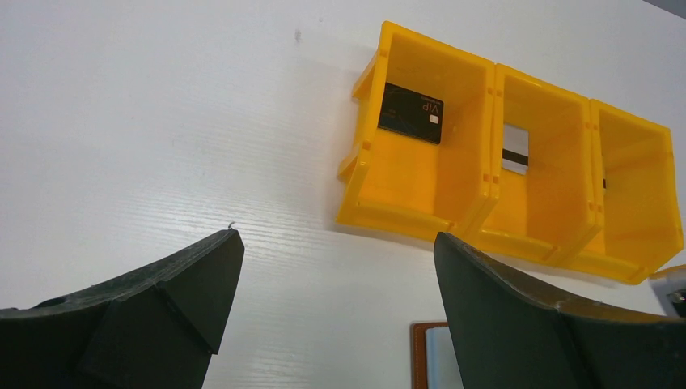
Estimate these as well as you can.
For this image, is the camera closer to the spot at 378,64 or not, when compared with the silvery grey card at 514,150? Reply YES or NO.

YES.

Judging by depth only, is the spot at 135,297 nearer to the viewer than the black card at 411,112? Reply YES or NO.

YES.

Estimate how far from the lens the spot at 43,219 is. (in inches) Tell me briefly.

The spot at 43,219 sits 10.6 in from the camera.

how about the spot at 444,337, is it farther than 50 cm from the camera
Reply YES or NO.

NO.

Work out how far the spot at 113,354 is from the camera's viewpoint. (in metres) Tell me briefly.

In this image, the depth of the spot at 113,354 is roughly 0.070 m.

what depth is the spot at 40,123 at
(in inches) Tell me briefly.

Seen from the camera, the spot at 40,123 lies at a depth of 11.2 in.

